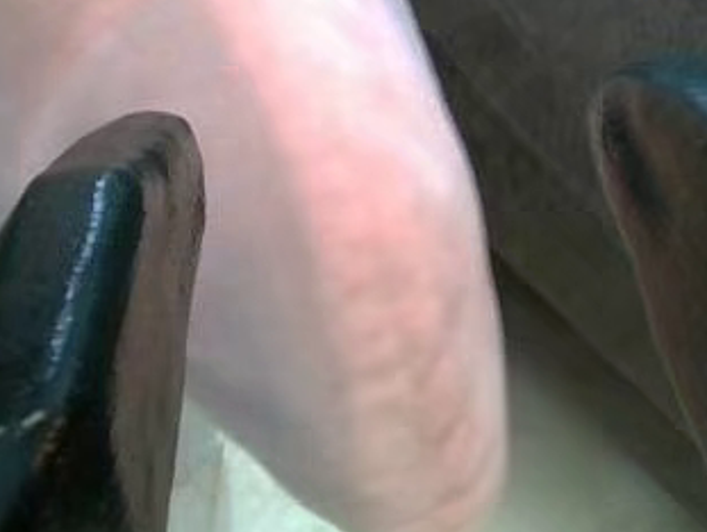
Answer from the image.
Input: In terms of depth, which comes first from the camera: the surface at column 176, row 358 or the surface at column 389, row 301? Tell me briefly.
Output: The surface at column 176, row 358, it seems.
Input: Estimate depth: the surface at column 328, row 355. Tell me briefly.
Output: About 20.1 centimetres.
Input: In terms of distance from the camera, by what margin does the surface at column 674, row 37 exceed the surface at column 221, row 121? Tell me briefly.
Output: Approximately 25.6 centimetres.
